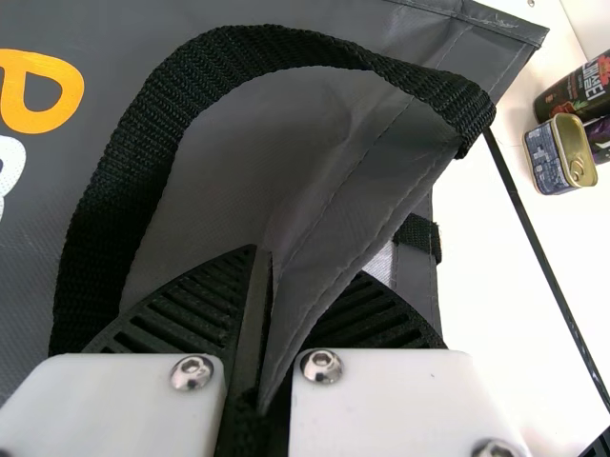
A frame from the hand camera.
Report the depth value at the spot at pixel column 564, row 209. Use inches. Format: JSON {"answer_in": 20.0}
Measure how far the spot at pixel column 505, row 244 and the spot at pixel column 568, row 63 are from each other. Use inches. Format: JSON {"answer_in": 14.0}
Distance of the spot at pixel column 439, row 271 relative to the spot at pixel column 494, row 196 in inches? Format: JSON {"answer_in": 5.3}
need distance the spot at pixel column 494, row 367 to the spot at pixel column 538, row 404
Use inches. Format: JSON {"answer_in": 3.0}
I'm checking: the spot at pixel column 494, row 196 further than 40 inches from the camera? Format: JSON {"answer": false}
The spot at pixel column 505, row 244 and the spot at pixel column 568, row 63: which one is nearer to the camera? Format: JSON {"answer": "spot at pixel column 505, row 244"}
